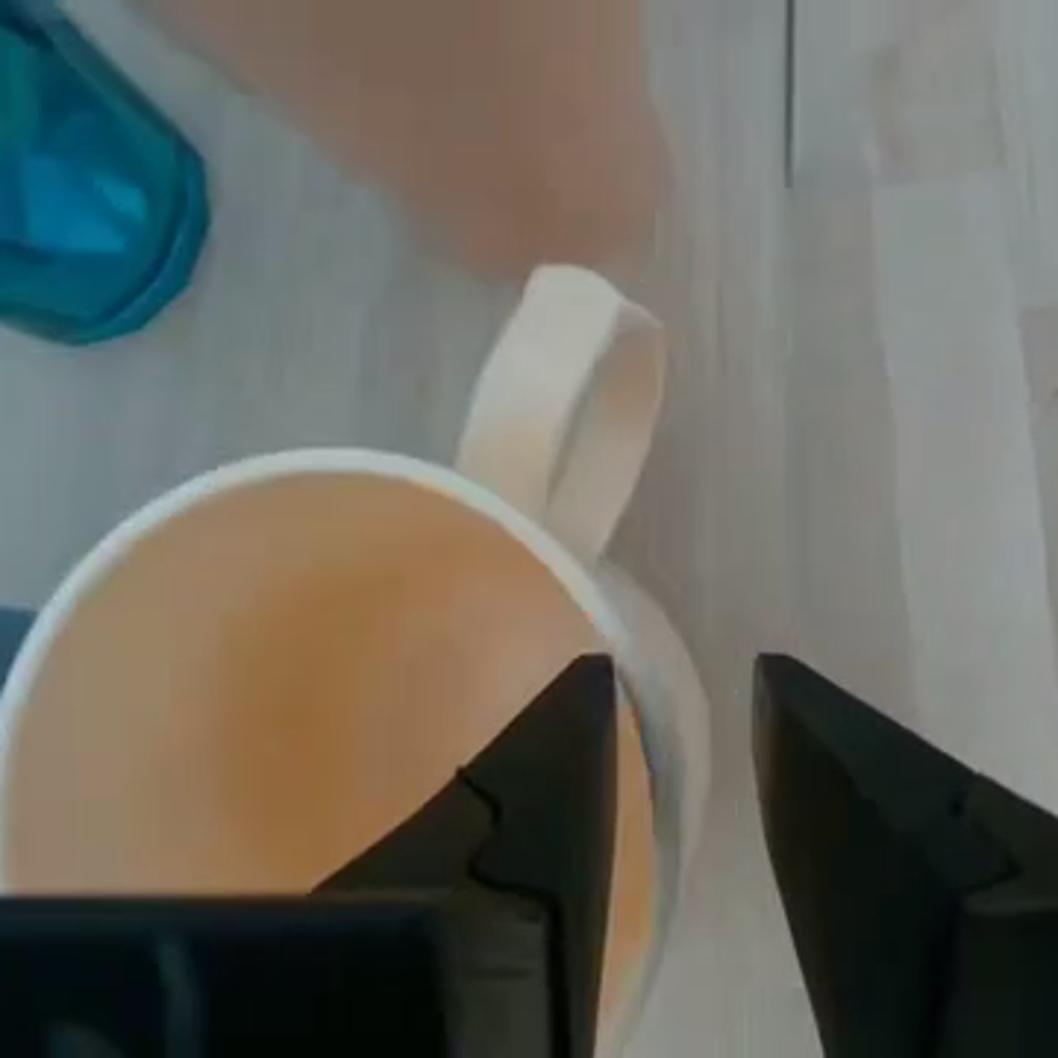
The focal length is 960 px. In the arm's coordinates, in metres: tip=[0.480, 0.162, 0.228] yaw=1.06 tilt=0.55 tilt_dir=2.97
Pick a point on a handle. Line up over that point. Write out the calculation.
Handle: at (571, 383)
Going straight down, the gripper lands at: (734, 701)
Error right in the picture ≈ -0.013 m
Error up in the picture ≈ 0.038 m
Picture right, in the arm's axes = (cos(yaw), sin(yaw)) = (cos(1.06), sin(1.06)) = (0.489, 0.872)
Picture up, in the arm's axes = (-sin(yaw), cos(yaw)) = (-0.872, 0.489)
Move = error right × picture right + error up × picture up = -0.013 × (0.489, 0.872) + 0.038 × (-0.872, 0.489) = (-0.039, 0.007) m
Goal = tip + move = (0.480, 0.162) + (-0.039, 0.007) = (0.441, 0.169) m
Length of the move = √((-0.039)² + 0.007²) = 0.040 m
Lined up before the move (within 0.02 m)? 0.040 ≥ 0.02, so no
